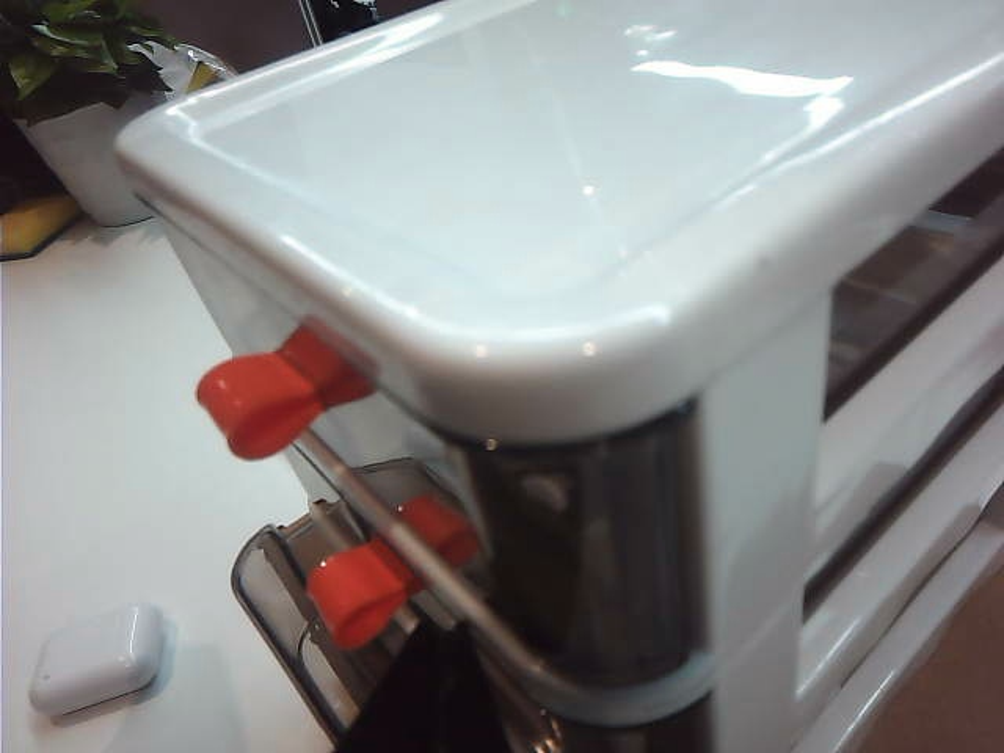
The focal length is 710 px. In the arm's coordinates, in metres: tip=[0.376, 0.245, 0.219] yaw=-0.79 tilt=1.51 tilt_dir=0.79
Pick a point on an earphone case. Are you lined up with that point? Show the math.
Earphone case: pixel (98, 658)
Going straight down, the gripper lands at: (444, 651)
Offset right in the picture ≈ -0.209 m
Offset up in the picture ≈ 0.131 m
Picture right, in the arm's axes = (cos(yaw), sin(yaw)) = (cos(-0.79), sin(-0.79)) = (0.704, -0.710)
Picture up, in the arm's axes = (-sin(yaw), cos(yaw)) = (0.710, 0.704)
Move = offset right × picture right + offset up × picture up = -0.209 × (0.704, -0.710) + 0.131 × (0.710, 0.704) = (-0.054, 0.241) m
New position = tip + move = (0.376, 0.245) + (-0.054, 0.241) = (0.322, 0.486) m
Length of the move = √((-0.054)² + 0.241²) = 0.247 m
Lined up (within 0.02 m)? 0.247 ≥ 0.02, so no
